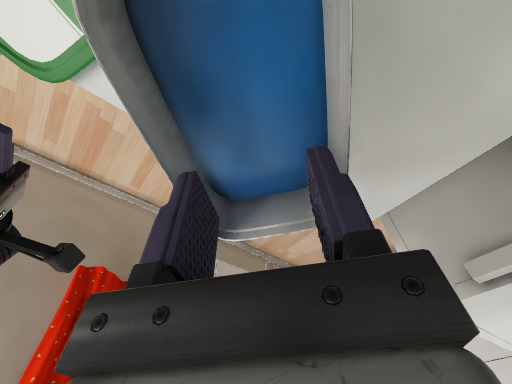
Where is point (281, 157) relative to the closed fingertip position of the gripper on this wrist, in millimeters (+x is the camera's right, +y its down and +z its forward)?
(18, -24, 55)

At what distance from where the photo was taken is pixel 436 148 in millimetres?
275

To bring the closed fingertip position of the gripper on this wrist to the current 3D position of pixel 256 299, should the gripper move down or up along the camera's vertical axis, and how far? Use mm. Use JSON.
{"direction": "down", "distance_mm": 29}

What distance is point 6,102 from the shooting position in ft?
3.862

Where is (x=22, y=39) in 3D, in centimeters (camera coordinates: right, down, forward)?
(-17.6, -11.5, 18.9)

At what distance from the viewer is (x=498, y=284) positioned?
289mm

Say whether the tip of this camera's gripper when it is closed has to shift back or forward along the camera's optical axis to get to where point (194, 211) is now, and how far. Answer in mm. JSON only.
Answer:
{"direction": "back", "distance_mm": 20}

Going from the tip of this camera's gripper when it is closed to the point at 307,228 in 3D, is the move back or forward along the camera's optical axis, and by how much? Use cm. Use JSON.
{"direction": "forward", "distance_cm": 5.0}

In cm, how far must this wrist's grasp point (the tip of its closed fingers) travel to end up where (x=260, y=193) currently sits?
8.0

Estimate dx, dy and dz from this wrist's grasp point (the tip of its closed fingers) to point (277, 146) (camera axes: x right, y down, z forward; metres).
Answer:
(0.015, -0.031, 0.049)

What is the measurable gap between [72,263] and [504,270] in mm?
475

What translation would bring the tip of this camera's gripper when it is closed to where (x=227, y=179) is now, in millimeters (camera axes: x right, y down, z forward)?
(-24, -8, 69)

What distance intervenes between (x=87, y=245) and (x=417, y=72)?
147.9 centimetres

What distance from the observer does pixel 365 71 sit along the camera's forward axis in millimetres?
218

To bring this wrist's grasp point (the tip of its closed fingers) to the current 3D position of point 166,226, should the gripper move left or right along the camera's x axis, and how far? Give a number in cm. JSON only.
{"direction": "left", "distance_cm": 3.5}

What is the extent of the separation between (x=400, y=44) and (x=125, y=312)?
256 millimetres

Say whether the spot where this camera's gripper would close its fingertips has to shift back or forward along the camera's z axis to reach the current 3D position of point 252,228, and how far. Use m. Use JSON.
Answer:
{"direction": "forward", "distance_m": 0.061}

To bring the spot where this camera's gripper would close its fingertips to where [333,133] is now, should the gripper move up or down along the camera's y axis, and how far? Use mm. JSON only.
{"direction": "up", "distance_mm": 34}

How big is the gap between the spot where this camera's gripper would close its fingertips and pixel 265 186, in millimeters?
75

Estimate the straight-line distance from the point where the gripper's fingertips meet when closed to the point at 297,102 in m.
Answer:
0.066
